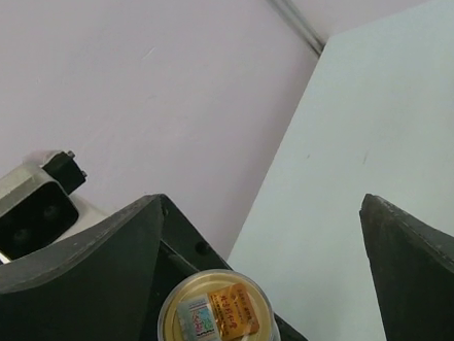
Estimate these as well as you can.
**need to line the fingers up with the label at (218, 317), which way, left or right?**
Left.

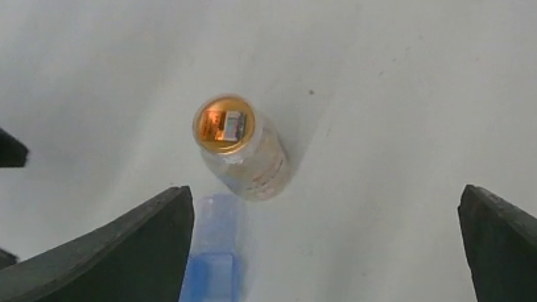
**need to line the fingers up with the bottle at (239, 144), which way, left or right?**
Left.

